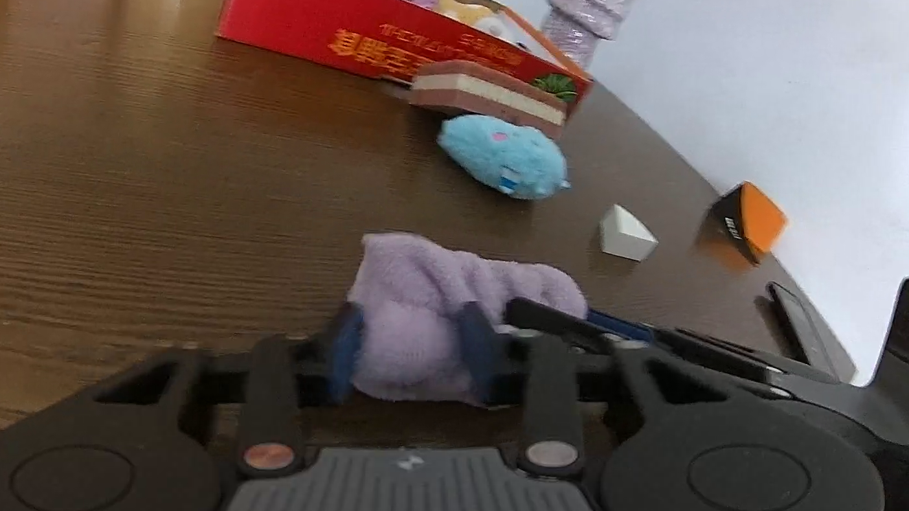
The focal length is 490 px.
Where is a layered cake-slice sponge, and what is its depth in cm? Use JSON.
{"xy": [487, 93], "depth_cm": 32.3}
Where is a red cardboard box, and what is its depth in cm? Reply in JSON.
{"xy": [313, 22], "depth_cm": 33.1}
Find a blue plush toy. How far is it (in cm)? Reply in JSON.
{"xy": [500, 158], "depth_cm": 29.4}
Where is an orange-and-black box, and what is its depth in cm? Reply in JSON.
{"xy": [743, 226], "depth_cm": 53.1}
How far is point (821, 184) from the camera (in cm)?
52.4
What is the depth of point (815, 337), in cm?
37.8
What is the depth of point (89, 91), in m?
0.212
